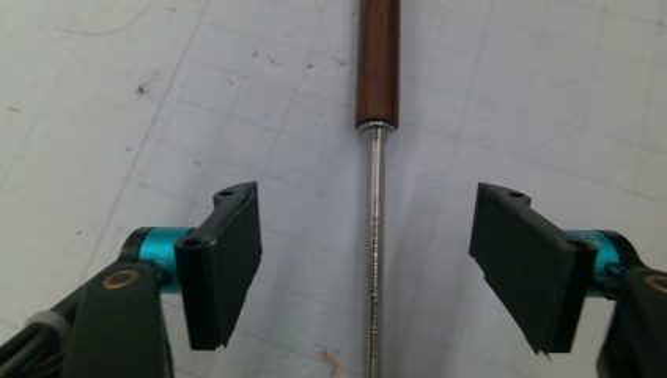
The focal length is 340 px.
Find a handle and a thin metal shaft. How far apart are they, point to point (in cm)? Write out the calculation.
Handle: at (381, 52), depth ≈ 13.3 cm
Thin metal shaft: at (376, 129), depth ≈ 13.1 cm
Offset in the image plane ≈ 3.0 cm
Depth offset = 13.3 - 13.1 = 0.2 cm
Distance = sqrt(offset in the image plane^2 + depth offset^2) = sqrt(3.0^2 + 0.2^2) = 3.0 cm
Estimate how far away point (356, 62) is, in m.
0.149
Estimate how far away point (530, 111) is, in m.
0.142
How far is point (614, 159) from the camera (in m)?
0.137
